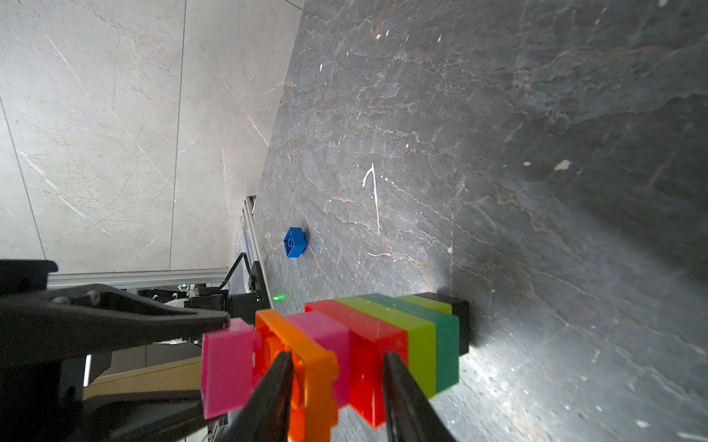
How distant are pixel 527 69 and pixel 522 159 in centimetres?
4.9

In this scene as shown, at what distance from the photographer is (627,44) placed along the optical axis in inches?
4.41

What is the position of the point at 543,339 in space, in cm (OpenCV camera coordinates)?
(10.8, 5.9, 13.2)

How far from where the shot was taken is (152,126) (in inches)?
20.59

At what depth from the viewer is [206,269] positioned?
804mm

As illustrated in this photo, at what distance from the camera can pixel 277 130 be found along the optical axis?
0.506 metres

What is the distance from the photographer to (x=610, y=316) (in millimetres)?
113

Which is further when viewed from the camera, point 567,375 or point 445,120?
point 445,120

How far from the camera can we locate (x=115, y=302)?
12.9 centimetres

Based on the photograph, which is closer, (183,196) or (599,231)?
(599,231)

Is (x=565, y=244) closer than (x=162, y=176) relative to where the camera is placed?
Yes

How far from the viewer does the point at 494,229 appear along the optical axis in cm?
15.5

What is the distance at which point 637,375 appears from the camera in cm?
10.6

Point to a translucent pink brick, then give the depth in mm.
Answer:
(227, 367), 120 mm

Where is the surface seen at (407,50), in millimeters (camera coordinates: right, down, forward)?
(59, -143, 222)

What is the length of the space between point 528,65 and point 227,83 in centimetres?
55.9

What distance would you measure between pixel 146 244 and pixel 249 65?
514mm

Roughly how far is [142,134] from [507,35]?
0.644 m
